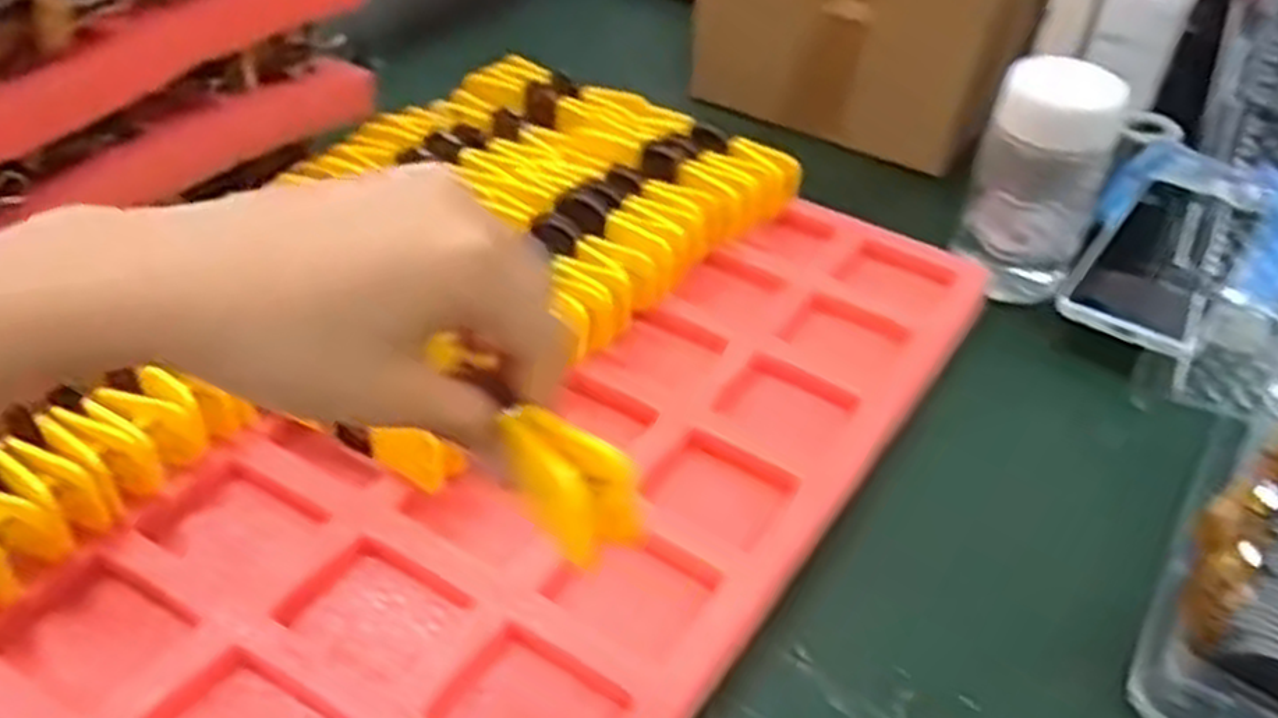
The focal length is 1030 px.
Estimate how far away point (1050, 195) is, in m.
0.586
